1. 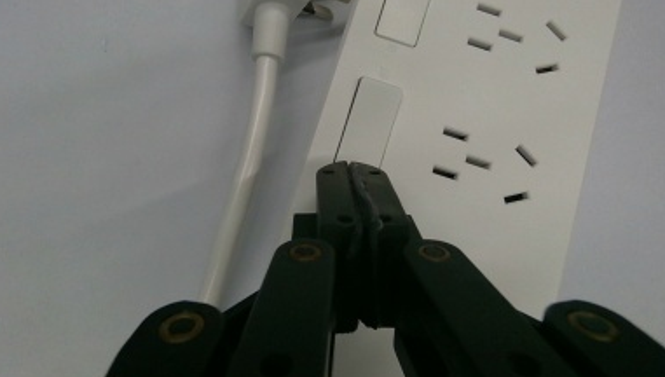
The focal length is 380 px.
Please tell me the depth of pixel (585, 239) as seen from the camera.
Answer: 14.0 centimetres
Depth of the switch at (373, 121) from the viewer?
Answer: 11.6 centimetres
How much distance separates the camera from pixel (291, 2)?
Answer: 11.9 centimetres
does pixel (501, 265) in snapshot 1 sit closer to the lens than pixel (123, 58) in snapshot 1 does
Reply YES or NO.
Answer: YES
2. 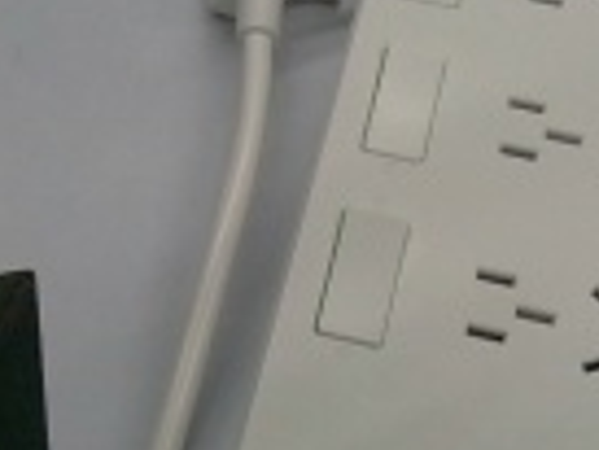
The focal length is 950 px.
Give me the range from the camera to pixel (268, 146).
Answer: 23.8 centimetres
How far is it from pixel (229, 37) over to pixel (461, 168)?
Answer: 7.9 centimetres
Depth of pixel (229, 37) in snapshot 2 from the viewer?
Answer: 25.4 centimetres
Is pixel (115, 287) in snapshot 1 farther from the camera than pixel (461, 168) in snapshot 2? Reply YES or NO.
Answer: NO
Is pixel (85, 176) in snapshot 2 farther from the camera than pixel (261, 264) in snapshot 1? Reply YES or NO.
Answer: YES
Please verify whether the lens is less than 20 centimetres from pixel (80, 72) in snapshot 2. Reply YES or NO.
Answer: NO
